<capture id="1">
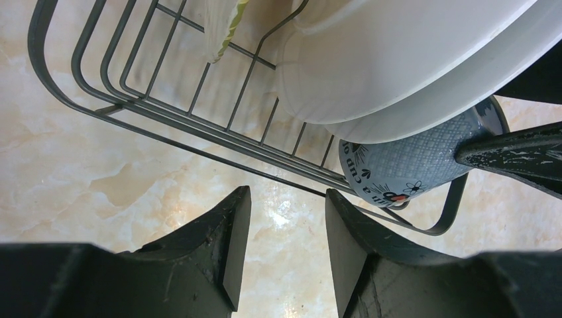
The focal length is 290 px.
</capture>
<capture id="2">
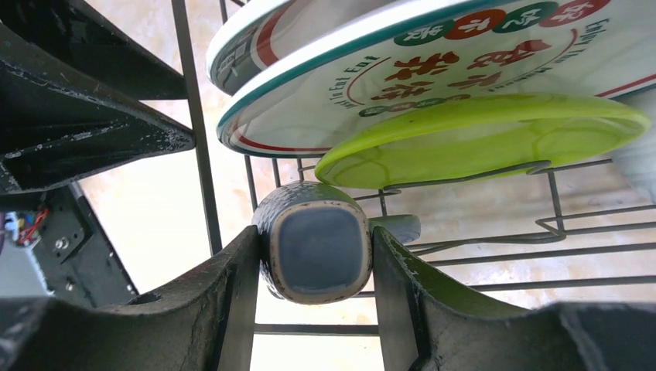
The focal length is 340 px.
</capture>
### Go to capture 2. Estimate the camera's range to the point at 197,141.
Maybe 19.4 centimetres.

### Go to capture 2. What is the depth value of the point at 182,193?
Its depth is about 34.3 centimetres.

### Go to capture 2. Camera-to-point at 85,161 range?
It's roughly 16.5 centimetres from the lens.

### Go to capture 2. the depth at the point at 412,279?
Roughly 8.7 centimetres from the viewpoint.

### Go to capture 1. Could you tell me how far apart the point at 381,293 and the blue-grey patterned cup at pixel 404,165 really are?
12.8 centimetres

